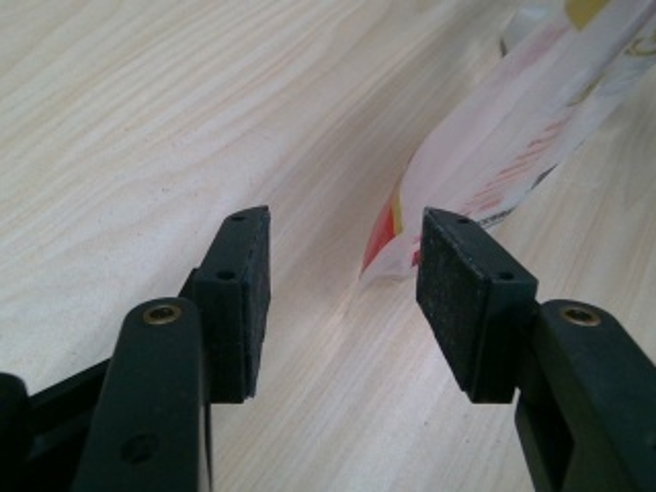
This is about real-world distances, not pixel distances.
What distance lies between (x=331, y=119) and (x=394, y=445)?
0.515 ft

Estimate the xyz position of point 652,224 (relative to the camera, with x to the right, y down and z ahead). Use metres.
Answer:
(0.188, -0.012, 0.260)

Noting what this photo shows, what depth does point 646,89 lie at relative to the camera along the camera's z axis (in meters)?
0.325

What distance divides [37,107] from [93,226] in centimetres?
6.7

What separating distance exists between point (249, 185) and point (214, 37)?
0.317 feet

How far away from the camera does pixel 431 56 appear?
0.915ft

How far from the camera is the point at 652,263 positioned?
24.5 cm

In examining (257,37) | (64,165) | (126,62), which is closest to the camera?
(64,165)

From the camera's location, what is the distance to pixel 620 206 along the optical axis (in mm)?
260

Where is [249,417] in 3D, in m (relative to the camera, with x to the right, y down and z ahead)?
(-0.028, 0.061, 0.157)

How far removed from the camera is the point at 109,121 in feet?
0.650

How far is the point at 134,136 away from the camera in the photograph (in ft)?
0.648

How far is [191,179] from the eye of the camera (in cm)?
19.5

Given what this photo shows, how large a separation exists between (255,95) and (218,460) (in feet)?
0.555

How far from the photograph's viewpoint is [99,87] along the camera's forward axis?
205 millimetres

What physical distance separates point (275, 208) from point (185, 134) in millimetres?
56

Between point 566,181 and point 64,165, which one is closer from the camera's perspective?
point 64,165

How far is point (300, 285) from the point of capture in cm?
18.5

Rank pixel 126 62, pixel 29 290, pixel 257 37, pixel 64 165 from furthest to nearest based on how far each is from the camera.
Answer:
pixel 257 37 > pixel 126 62 > pixel 64 165 > pixel 29 290

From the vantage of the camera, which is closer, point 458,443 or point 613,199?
point 458,443

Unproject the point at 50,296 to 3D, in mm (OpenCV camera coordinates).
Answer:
(-102, 18, 158)

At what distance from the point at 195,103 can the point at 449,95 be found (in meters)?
0.148

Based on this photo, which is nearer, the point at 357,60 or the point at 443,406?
the point at 443,406
